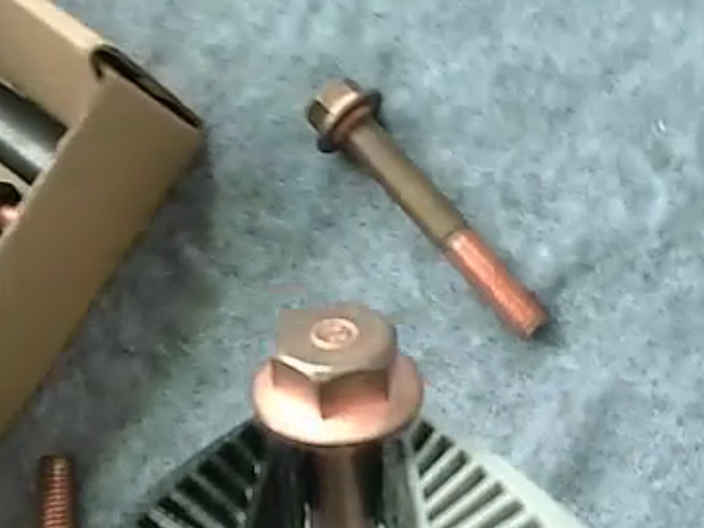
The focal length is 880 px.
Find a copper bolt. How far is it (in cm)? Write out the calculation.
Pixel: (341, 112)
Edge pixels: (319, 93), (535, 295)
Apparent span = √((535 − 319)² + (295 − 93)²) = 296 px
Physical span ≈ 7.0 cm
Depth = focal length × physical span ÷ apparent span = 880 × 7.0 ÷ 296 = 20.8 cm
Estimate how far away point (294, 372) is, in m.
0.11
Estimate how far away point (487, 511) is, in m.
0.10
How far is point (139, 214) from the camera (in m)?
0.23
